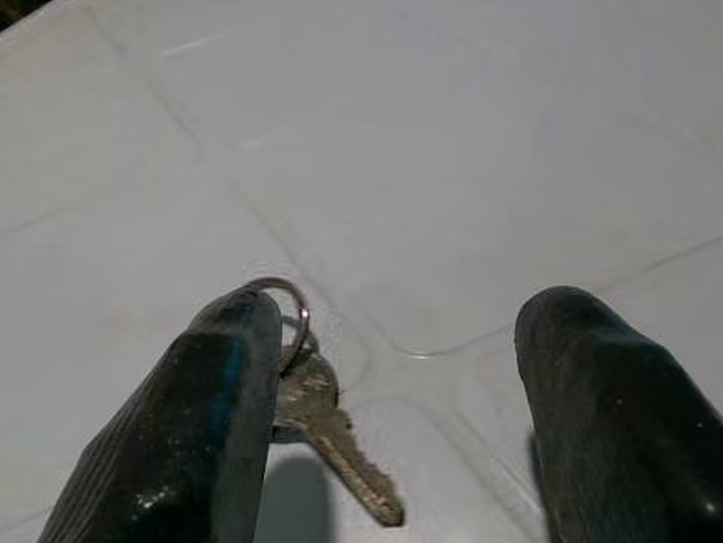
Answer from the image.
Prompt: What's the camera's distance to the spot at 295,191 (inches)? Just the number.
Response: 8.1

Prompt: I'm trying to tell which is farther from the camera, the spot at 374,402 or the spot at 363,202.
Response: spot at 363,202

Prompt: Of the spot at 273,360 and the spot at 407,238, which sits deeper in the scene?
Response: spot at 407,238

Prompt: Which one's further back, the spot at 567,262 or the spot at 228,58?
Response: spot at 228,58

